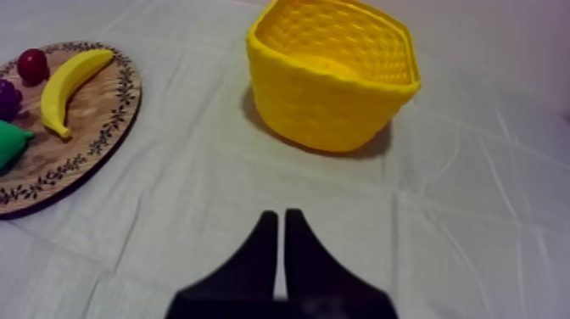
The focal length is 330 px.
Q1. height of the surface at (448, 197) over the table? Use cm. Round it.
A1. 0

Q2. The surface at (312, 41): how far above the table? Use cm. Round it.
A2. 3

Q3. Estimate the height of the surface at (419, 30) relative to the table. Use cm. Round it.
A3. 4

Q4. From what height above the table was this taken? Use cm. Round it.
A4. 26

